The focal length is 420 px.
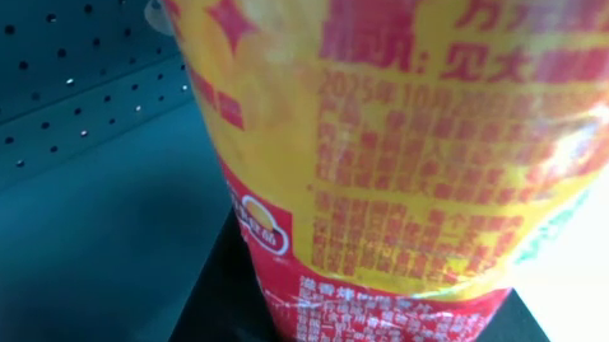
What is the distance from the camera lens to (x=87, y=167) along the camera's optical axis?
32.3 centimetres

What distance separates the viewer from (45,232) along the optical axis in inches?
10.90

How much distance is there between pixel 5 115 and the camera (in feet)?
0.897

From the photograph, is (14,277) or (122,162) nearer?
(14,277)

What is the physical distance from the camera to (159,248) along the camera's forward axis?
0.936 ft

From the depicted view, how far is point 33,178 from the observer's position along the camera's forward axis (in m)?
0.306

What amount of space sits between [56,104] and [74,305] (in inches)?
5.67

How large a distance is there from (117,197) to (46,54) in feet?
0.356

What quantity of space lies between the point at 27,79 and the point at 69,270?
129 mm

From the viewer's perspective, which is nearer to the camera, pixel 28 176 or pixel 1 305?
pixel 1 305

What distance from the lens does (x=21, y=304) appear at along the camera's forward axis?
0.240 meters

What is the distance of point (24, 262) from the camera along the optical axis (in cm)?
25.9

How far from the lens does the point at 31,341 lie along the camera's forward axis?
22.7cm

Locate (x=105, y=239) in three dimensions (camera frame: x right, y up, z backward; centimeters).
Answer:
(-13.6, -4.7, -28.2)

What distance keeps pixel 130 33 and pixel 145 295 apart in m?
0.193

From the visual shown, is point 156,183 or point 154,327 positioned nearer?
point 154,327

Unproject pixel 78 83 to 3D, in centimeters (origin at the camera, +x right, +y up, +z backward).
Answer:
(-16.5, 6.4, -30.1)
